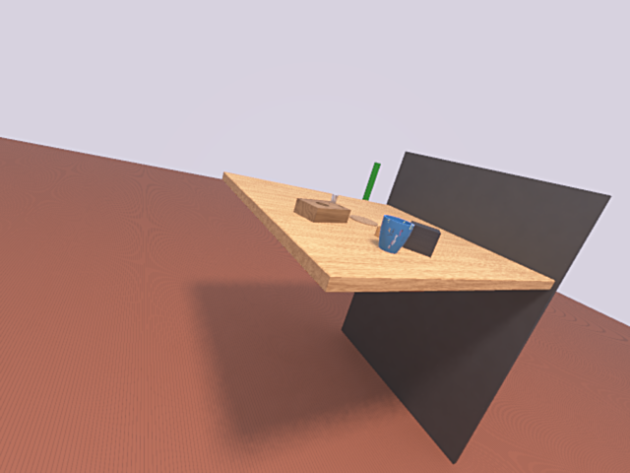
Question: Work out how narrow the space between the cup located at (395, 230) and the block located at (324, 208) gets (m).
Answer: 0.14

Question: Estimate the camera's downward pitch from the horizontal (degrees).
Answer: 16

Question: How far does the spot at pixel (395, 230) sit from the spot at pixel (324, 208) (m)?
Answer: 0.18

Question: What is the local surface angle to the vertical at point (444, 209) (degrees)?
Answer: 0

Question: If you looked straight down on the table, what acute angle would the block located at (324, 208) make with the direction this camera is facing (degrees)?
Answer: 39

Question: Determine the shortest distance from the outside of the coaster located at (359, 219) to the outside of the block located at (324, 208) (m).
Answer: 0.07

